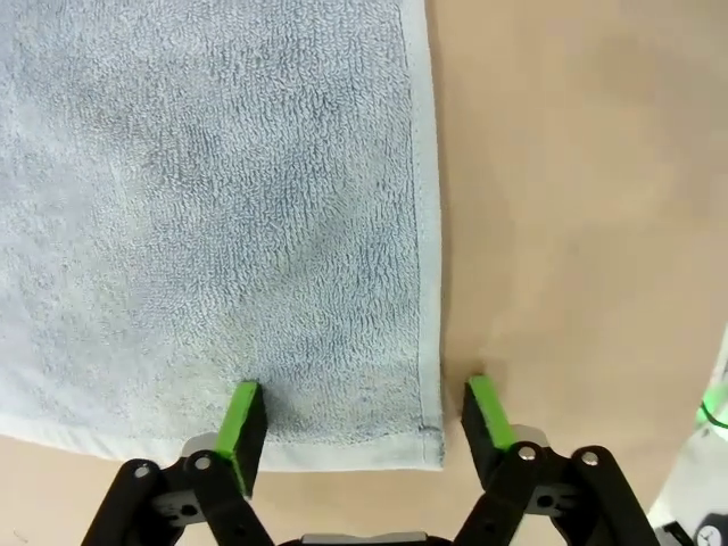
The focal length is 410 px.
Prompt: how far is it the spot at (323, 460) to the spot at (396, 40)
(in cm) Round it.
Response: About 15 centimeters, straight-line.

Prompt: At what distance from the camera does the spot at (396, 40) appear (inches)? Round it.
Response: Roughly 4 inches from the viewpoint.

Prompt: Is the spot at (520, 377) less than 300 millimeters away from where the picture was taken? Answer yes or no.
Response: Yes.

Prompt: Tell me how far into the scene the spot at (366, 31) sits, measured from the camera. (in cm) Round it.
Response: Roughly 11 centimeters.

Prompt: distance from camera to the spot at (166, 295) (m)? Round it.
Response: Its depth is about 0.14 meters.

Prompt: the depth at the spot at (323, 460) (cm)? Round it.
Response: Around 16 centimeters.

